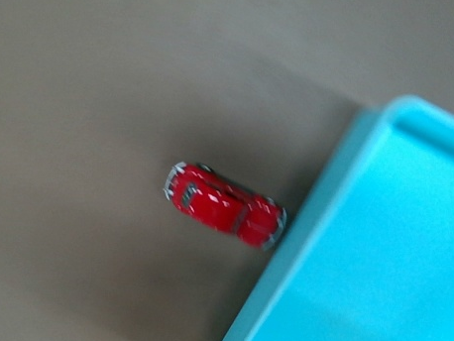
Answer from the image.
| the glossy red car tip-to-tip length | 115 mm |
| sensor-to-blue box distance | 384 mm |
